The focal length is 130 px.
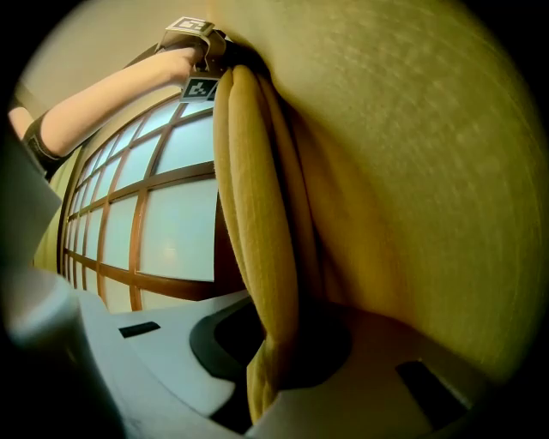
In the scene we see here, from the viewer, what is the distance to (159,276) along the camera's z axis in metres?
0.21
